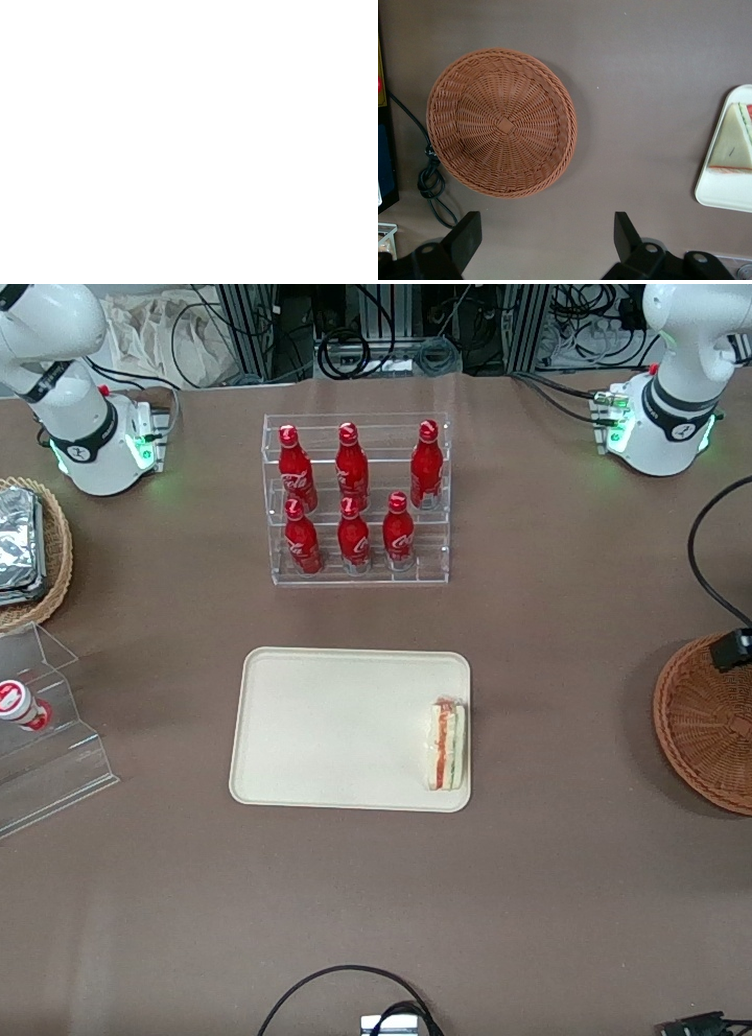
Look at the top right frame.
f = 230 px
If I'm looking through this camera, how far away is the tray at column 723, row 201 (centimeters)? 50.8 cm.
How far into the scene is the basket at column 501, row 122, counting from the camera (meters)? 0.467 m or so.
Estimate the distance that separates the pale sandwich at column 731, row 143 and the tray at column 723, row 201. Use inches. Looks like 5.8 in.
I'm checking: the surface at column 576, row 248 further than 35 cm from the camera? yes
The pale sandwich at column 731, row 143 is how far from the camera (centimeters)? Roughly 45.0 cm.
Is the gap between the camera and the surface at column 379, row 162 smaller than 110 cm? yes
